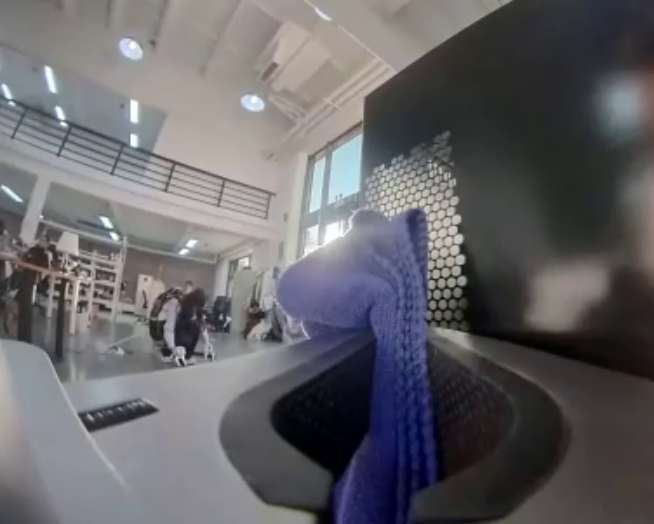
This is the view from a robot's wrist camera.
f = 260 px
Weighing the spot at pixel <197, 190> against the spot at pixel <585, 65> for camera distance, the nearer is the spot at pixel <585, 65>.
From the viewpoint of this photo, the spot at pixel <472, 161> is 0.09 metres away.
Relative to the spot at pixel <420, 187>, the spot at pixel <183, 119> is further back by 5.52 metres.
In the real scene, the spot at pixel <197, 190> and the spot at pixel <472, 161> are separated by 6.97 metres, point to point.
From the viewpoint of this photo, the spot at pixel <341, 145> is 5.72 metres away.
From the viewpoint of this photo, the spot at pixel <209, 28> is 4.38 metres away.
